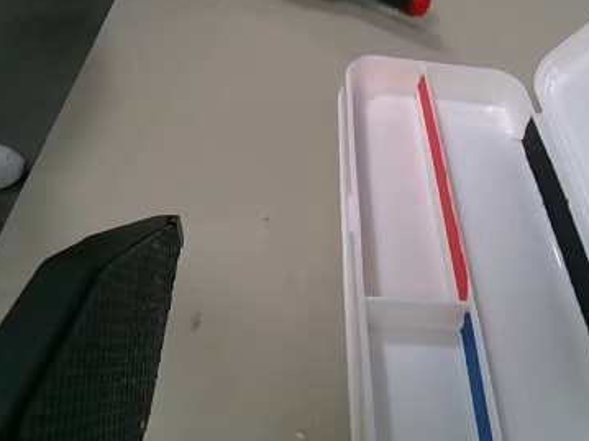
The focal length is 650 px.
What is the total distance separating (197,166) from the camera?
0.277m

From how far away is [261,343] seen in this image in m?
0.228

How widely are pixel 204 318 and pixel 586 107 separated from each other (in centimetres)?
18.5

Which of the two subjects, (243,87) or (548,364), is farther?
(243,87)

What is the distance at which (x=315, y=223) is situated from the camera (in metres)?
0.268

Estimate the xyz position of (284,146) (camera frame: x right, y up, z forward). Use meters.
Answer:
(-0.004, 0.033, 0.290)

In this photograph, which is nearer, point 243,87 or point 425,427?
point 425,427

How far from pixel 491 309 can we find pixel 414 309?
3.3 cm

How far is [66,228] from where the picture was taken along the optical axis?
0.248m

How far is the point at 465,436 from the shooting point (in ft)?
0.663

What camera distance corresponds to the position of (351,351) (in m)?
0.215

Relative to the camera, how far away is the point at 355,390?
0.674 feet

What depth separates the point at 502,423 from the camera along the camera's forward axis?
0.202 metres

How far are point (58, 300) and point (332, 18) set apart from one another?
314mm

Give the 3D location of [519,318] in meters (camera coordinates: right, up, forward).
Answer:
(0.082, -0.036, 0.231)

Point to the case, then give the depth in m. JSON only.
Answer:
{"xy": [494, 277], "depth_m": 0.244}

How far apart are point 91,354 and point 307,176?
0.214 meters
